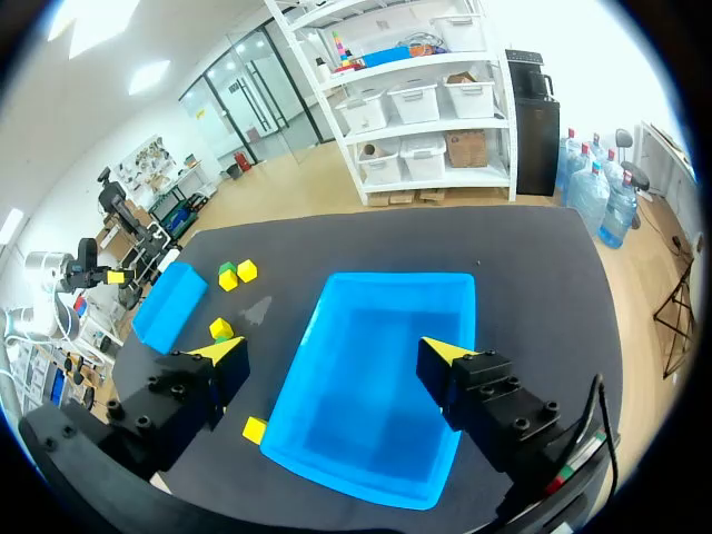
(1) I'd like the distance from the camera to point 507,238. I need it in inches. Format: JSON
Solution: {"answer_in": 11.9}
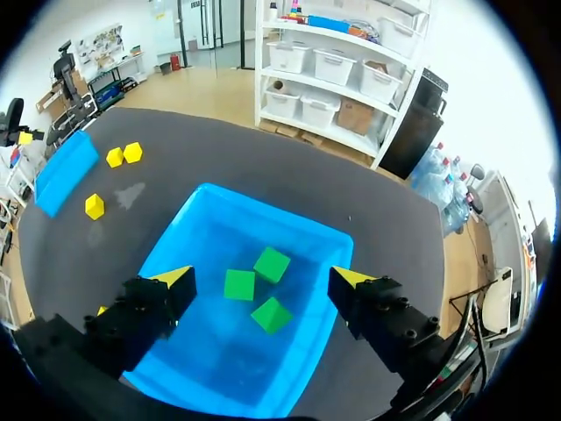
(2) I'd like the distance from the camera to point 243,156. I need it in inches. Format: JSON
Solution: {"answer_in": 12.7}
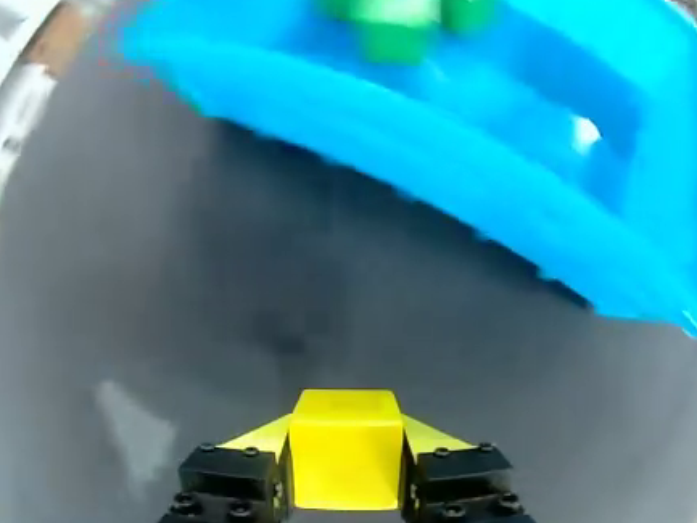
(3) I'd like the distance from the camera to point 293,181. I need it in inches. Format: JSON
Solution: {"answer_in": 6.0}
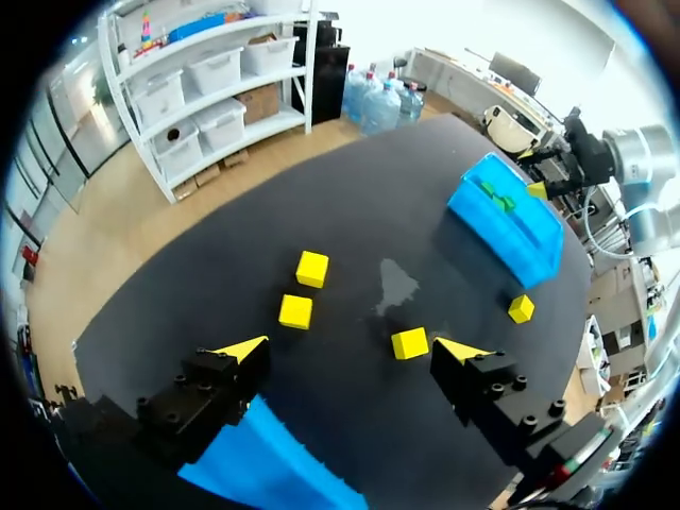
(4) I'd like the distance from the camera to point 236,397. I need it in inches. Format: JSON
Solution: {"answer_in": 2.6}
